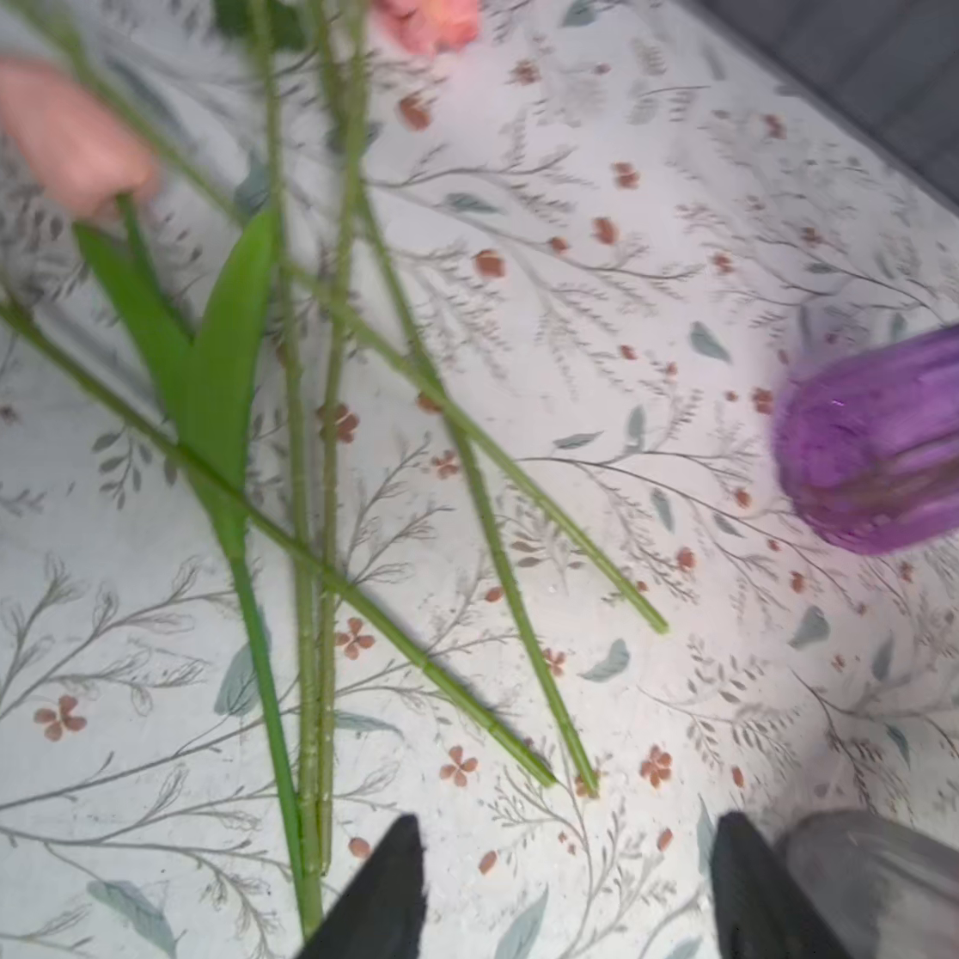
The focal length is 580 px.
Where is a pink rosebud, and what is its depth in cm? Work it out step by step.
Location: (88, 159)
Edges: (31, 170), (97, 100)
Apparent span = sqrt((97 - 31)^2 + (170 - 100)^2) = 96 px
Actual span ≈ 3.0 cm
Depth = focal length * actual span / apparent span = 580 * 3.0 / 96 = 18.1 cm
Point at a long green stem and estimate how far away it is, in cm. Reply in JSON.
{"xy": [8, 313], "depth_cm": 17.6}
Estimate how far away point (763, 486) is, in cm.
32.7
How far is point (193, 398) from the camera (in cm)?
19.7
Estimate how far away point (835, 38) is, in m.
0.42
